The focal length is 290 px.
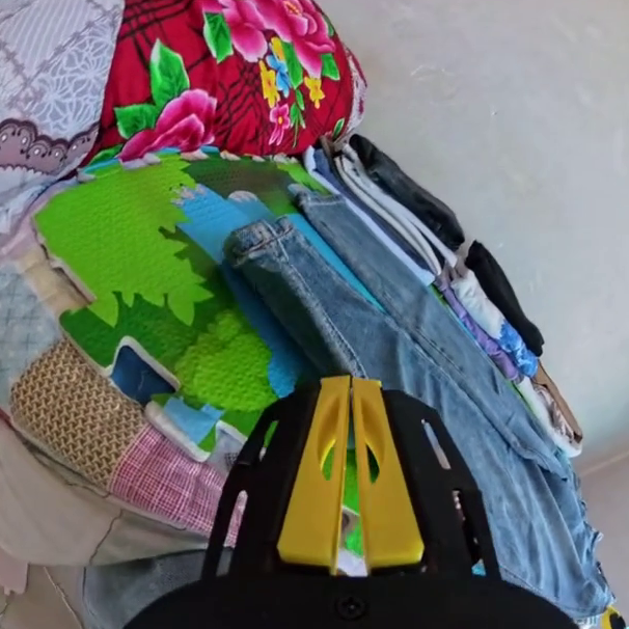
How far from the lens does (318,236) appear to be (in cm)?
40.4

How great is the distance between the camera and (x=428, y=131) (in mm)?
795

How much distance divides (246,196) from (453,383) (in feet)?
1.214

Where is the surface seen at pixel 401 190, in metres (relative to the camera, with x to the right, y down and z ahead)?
(0.160, -0.248, 0.540)

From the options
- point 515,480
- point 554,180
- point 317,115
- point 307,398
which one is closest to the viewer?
point 307,398

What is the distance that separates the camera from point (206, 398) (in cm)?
16.9

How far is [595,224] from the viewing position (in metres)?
0.694

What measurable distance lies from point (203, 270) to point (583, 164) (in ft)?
3.672

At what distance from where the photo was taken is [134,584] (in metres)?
0.089

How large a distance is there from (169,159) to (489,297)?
721mm

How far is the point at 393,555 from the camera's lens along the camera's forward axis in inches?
1.91

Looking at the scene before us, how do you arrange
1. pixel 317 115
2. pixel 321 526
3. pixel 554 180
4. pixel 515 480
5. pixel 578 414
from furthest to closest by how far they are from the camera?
1. pixel 578 414
2. pixel 554 180
3. pixel 317 115
4. pixel 515 480
5. pixel 321 526

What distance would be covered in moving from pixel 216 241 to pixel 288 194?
0.212 metres

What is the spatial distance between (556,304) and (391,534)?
1.212 metres

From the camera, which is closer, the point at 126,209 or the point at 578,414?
the point at 126,209

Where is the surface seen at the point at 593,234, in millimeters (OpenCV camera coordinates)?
(932, -340, 709)

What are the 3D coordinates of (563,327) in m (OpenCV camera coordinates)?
(0.971, 0.005, 0.891)

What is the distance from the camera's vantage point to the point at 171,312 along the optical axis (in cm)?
18.8

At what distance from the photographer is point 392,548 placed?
50mm

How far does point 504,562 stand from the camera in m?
0.211

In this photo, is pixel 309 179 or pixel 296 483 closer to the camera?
pixel 296 483

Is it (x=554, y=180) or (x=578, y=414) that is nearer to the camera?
(x=554, y=180)

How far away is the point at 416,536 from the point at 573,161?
1139 mm
